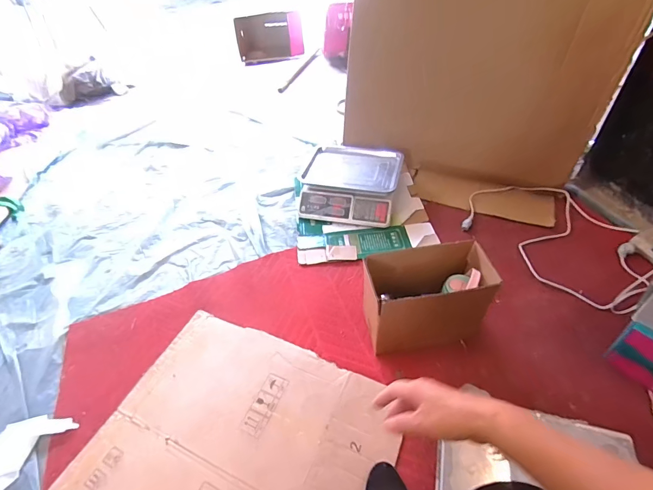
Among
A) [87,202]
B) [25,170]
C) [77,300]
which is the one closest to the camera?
[77,300]

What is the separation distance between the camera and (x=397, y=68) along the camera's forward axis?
1.398 metres

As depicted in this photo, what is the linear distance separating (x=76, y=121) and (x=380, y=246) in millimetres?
1946

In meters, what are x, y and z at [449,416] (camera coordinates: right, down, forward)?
(0.129, 0.180, 0.375)

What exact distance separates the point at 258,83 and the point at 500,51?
163.1 centimetres

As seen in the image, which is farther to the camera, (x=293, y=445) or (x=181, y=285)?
(x=181, y=285)

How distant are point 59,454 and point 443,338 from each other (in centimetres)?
93.0

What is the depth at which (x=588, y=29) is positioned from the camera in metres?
0.982

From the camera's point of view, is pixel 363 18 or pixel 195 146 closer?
pixel 363 18

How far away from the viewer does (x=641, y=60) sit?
106.5 centimetres

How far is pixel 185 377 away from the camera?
899 mm

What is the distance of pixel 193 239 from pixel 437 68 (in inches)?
43.73

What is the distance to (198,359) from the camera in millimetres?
933

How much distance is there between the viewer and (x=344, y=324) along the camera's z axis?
0.981m

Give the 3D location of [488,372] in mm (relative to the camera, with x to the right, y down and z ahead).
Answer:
(394, 311, 873)

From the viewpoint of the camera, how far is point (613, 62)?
98.3 centimetres

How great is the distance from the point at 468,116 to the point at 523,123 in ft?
0.655

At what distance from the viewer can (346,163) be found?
135.3cm

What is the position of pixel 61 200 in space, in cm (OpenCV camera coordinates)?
(-110.7, -18.5, 149.7)

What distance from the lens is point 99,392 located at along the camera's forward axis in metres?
0.888

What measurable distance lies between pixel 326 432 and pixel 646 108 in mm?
1290

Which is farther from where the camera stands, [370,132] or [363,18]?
[370,132]

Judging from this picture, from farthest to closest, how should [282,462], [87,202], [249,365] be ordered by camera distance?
[87,202] > [249,365] > [282,462]
